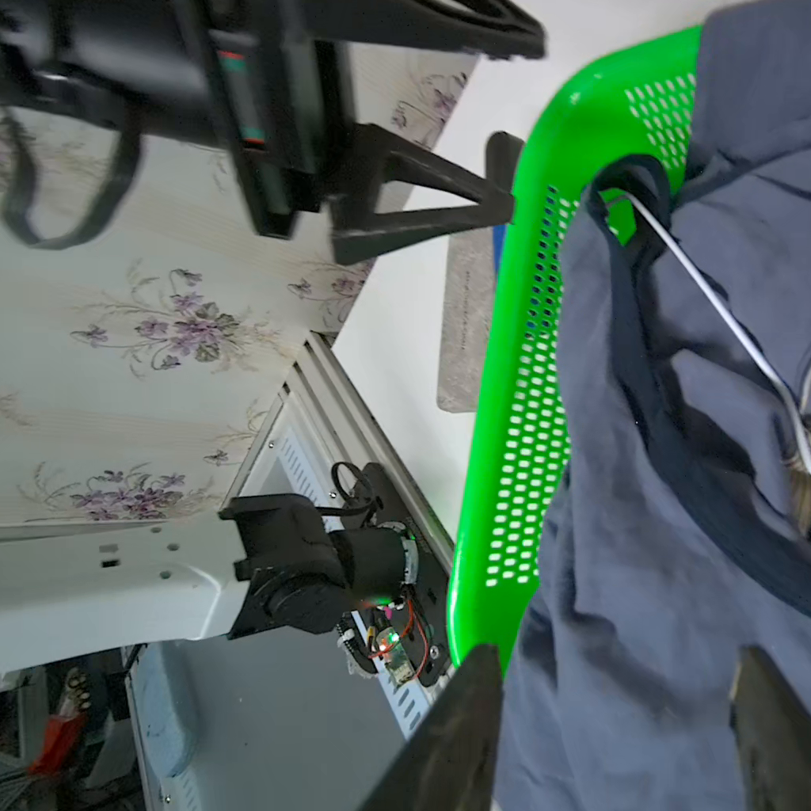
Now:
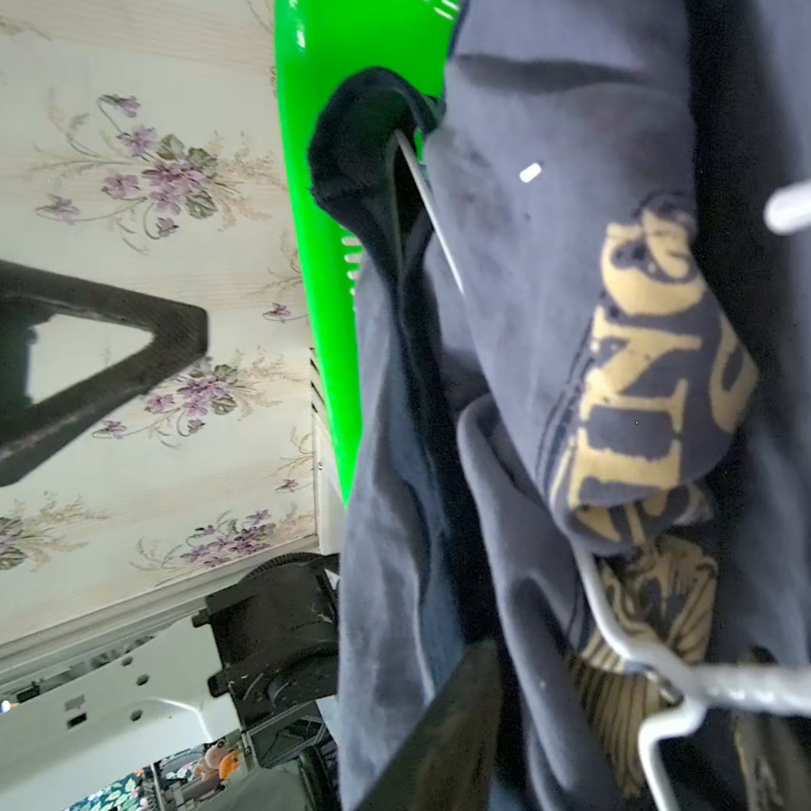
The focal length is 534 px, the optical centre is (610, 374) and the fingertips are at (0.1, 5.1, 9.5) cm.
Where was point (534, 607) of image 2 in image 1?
[773, 431]
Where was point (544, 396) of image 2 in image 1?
out of view
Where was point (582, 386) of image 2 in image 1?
out of view
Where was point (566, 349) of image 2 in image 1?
out of view
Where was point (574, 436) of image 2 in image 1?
out of view
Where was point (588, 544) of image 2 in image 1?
out of view
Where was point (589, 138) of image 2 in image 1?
out of view
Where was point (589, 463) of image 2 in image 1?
out of view
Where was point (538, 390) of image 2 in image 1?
out of view
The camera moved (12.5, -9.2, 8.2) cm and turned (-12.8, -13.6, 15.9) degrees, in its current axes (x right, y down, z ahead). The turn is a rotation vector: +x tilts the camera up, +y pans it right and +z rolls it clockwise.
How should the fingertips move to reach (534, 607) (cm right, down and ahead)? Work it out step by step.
Match in image 1: (773, 431)
Lens distortion: small
With the camera's turn undone = (773, 431) rotated by (12.8, 13.6, -15.9) degrees = (921, 240)
Disparity in x = 921 - 534 = 387 px
Pixels from centre = 921 - 610 = 311 px
Depth = (focal length × move right - pixels from centre × move ahead) / disparity = (534 × 12.5 - 311 × 8.2) / 387 = (6675 - 2550.2) / 387 = 4124.8 / 387 = 10.7 cm
Right of the camera ≈ -1.5 cm
Down from the camera ≈ 4.4 cm
From the fingertips = (right, down, depth) - fingertips = (-1.5, 4.4, 10.7) - (0.1, 5.1, 9.5) = (-1.6, -0.7, 1.2) cm
Between the fingers? maybe
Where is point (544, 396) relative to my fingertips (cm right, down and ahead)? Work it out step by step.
Match in image 1: out of view, so can't triangulate
Depth ≈ 9.5 cm
Right of the camera = (x - centre x) × depth / focal length = (544 - 610) × 9.5 / 534 = -1.2 cm
Down from the camera = (y - centre y) × depth / focal length = (396 - 374) × 9.5 / 534 = 0.4 cm
From the fingertips = (right, down, depth) - fingertips = (-1.2, 0.4, 9.5) - (0.1, 5.1, 9.5) = (-1.3, -4.7, 0.0) cm
Between the fingers? no
